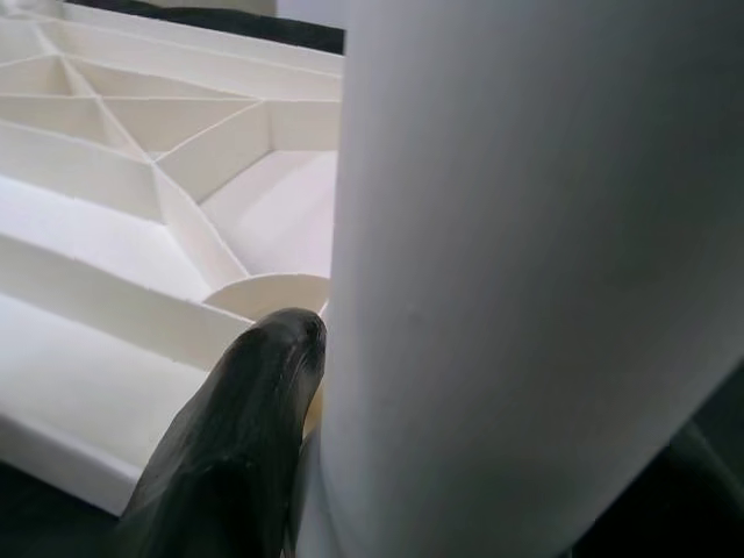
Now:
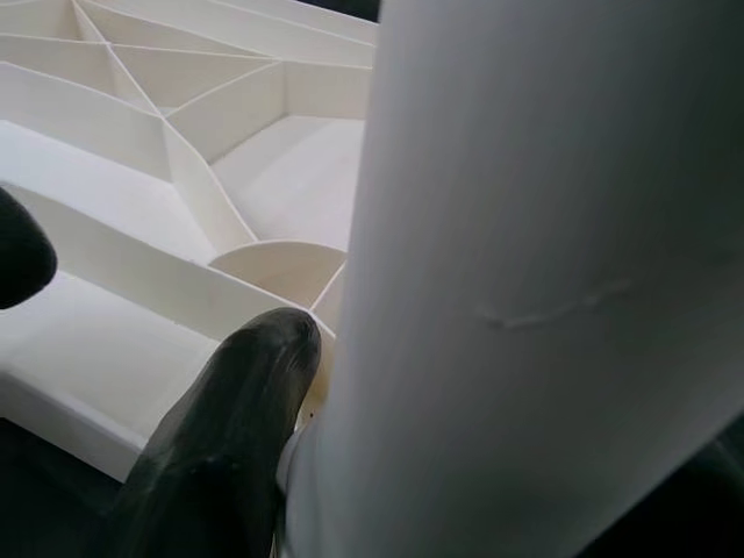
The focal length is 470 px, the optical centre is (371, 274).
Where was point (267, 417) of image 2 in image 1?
on the gripper
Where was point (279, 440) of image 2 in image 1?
on the gripper
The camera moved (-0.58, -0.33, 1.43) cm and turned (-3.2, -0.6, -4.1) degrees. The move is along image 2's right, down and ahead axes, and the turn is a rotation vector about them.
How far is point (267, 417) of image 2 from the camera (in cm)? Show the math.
In image 1: it moves with the camera, so can't triangulate
Estimated depth ≈ 6.2 cm
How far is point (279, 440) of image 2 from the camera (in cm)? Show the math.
In image 1: it moves with the camera, so can't triangulate
Estimated depth ≈ 6.3 cm
